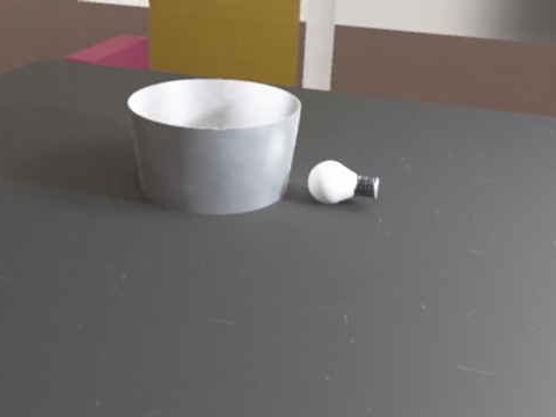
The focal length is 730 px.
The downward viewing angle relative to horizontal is 25 degrees.
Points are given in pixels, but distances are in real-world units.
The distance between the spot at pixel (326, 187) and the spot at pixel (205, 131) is 6.3 in.
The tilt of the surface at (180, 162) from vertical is 7 degrees.
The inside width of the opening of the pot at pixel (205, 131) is 7.9 in.
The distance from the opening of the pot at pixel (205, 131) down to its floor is 4.0 in.
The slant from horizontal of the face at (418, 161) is 0 degrees.
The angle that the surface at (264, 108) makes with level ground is 84 degrees.
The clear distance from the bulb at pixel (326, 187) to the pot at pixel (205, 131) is 1.1 in.
